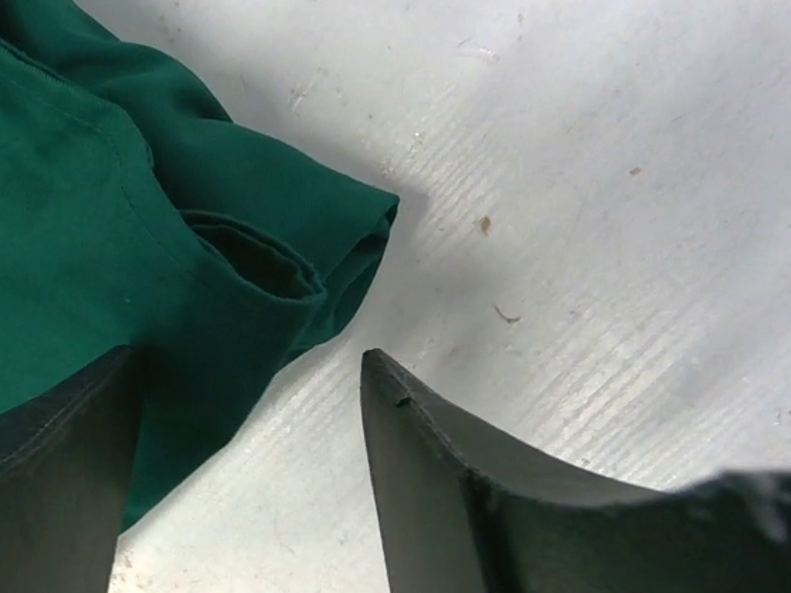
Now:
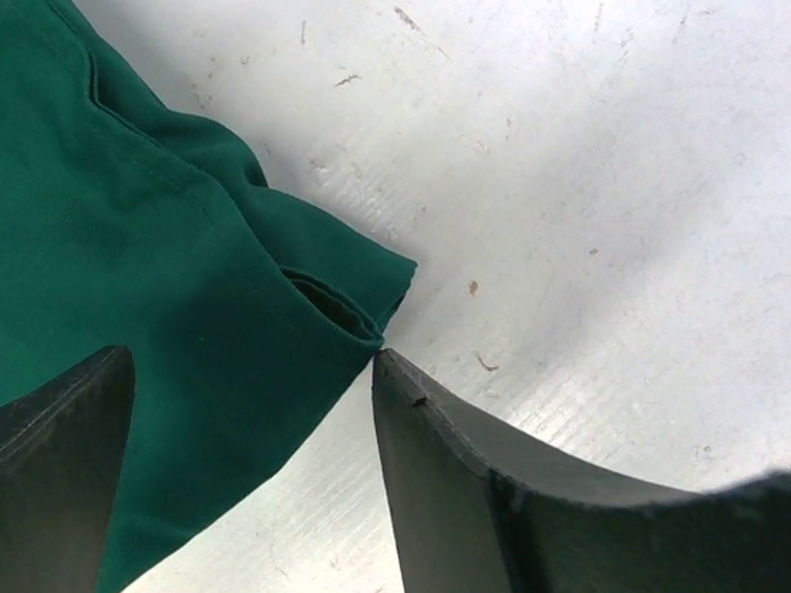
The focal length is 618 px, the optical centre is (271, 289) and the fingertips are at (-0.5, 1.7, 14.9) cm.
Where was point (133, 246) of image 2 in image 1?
[55, 197]
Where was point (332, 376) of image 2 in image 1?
[260, 339]
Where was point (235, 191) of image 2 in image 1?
[151, 122]
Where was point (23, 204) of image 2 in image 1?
out of view
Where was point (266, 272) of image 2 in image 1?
[166, 218]
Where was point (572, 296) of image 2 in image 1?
[609, 228]
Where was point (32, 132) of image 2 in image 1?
out of view
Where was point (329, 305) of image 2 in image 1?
[253, 252]
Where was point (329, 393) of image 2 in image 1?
[264, 359]
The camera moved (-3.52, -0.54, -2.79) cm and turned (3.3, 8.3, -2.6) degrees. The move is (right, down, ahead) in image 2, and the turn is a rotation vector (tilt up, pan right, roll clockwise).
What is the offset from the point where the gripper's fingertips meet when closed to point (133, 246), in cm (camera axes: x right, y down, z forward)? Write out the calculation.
In image 1: (55, 197)
Lens distortion: small
Without the rotation = (55, 197) rotated by (-3.3, -8.3, 2.6) degrees = (-45, 216)
Shift in x = -45 − 133 = -178 px
Pixels from centre = -45 − 271 = -316 px
Depth = (focal length × move right − pixels from centre × move ahead) ÷ shift = (618 × (-3.52) − (-316) × (-2.79)) ÷ (-178) = (-2175.36 − 881.64) ÷ (-178) = -3057 ÷ (-178) = 17.2 cm
Right of the camera = (x − centre x) × depth ÷ focal length = (133 − 271) × 17.2 ÷ 618 = -3.8 cm
Down from the camera = (y − centre y) × depth ÷ focal length = (246 − 289) × 17.2 ÷ 618 = -1.2 cm
From the fingertips = (right, down, depth) − fingertips = (-3.8, -1.2, 17.2) − (-0.5, 1.7, 14.9) = (-3.3, -2.9, 2.3) cm
If I closed now, would that point be between the fingertips? no
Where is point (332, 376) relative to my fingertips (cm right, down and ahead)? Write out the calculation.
In image 1: (260, 339)
Lens distortion: small
Without the rotation = (260, 339) rotated by (-3.3, -8.3, 2.6) degrees = (166, 373)
Shift in x = 166 − 332 = -166 px
Pixels from centre = 166 − 271 = -105 px
Depth = (focal length × move right − pixels from centre × move ahead) ÷ shift = (618 × (-3.52) − (-105) × (-2.79)) ÷ (-166) = (-2175.36 − 292.95) ÷ (-166) = -2468.31 ÷ (-166) = 14.9 cm
Right of the camera = (x − centre x) × depth ÷ focal length = (332 − 271) × 14.9 ÷ 618 = 1.5 cm
Down from the camera = (y − centre y) × depth ÷ focal length = (376 − 289) × 14.9 ÷ 618 = 2.1 cm
From the fingertips = (right, down, depth) − fingertips = (1.5, 2.1, 14.9) − (-0.5, 1.7, 14.9) = (2.0, 0.4, 0.0) cm
If I closed now, would that point be between the fingertips? yes
